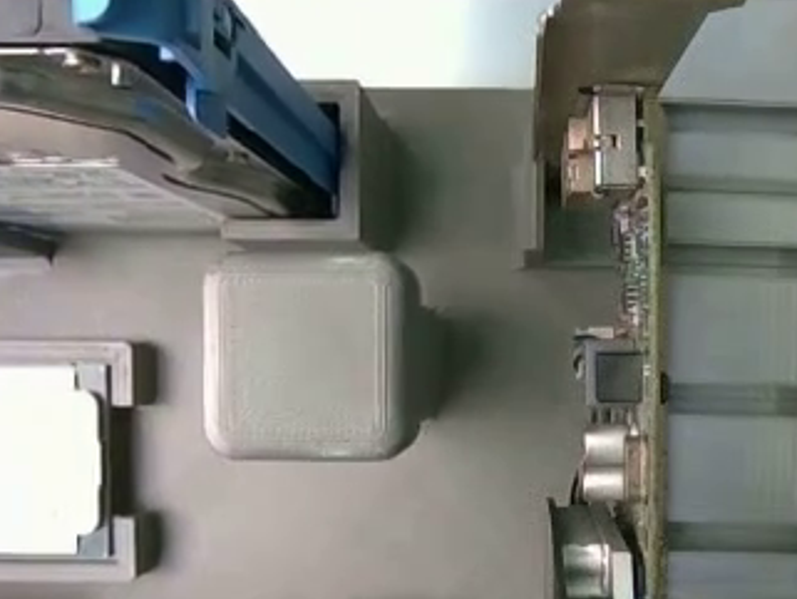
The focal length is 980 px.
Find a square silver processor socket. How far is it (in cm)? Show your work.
Position in the image: (28, 411)
Opposite edges: (29, 344), (35, 580)
Size in the image = √((35 - 29)² + (580 - 344)²) = 236 px
Actual size ≈ 6.5 cm
Depth = focal length · actual size / size in the image = 980 · 6.5 / 236 = 27.0 cm
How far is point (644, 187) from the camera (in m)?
0.15
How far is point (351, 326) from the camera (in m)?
0.14
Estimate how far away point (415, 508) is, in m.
0.28
